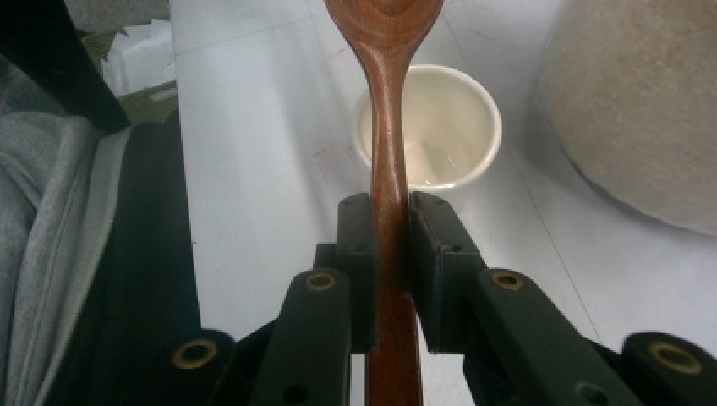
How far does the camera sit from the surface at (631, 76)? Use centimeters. The depth is 13.9 cm.
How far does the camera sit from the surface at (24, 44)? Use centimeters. The depth is 35.1 cm.
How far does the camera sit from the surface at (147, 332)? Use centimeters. The depth is 27.3 cm.
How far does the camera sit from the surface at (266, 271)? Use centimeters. The depth is 21.1 cm.
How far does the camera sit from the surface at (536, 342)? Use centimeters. The depth is 5.4 cm.
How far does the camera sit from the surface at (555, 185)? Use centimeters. The depth is 21.4 cm.
